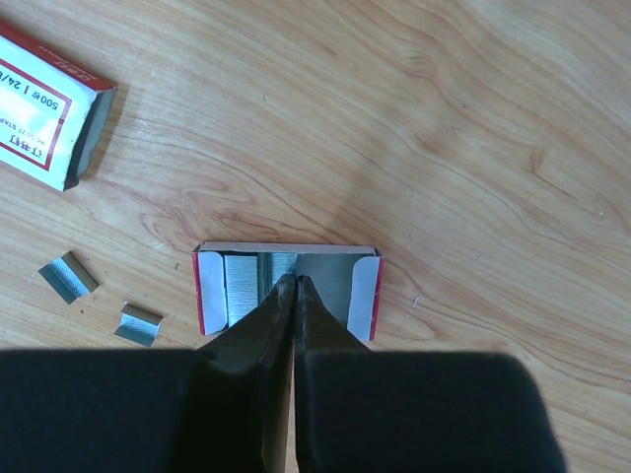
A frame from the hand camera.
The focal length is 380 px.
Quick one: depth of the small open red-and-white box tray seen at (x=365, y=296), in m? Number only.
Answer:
0.149
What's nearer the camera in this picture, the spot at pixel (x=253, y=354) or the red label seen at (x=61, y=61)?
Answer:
spot at pixel (x=253, y=354)
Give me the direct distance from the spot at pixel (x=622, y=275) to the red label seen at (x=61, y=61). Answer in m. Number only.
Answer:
0.219
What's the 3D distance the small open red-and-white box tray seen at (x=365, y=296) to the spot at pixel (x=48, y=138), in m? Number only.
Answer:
0.122
